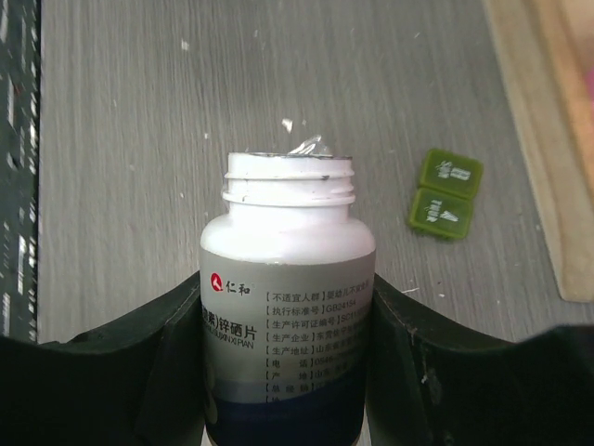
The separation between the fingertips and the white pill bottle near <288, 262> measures 6.6 cm.
